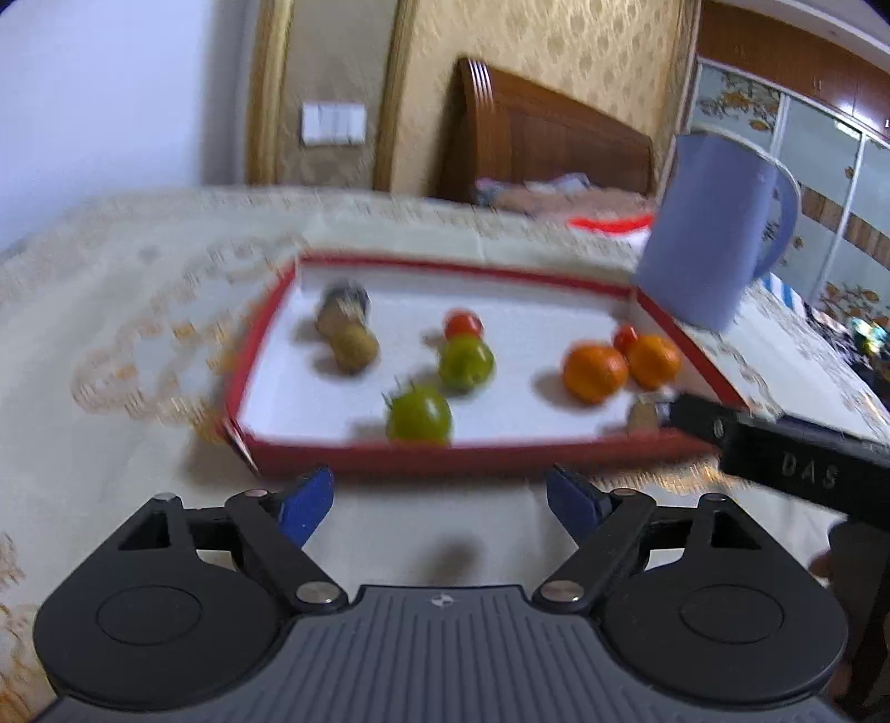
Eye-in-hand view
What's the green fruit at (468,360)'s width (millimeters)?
34 mm.
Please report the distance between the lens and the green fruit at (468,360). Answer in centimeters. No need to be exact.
24 cm.
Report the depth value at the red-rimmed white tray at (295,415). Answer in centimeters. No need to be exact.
22 cm.
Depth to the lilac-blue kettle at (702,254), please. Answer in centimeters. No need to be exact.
39 cm.
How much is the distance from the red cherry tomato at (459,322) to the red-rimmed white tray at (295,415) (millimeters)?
129 mm.
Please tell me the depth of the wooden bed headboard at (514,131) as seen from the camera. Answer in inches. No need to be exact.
48 in.
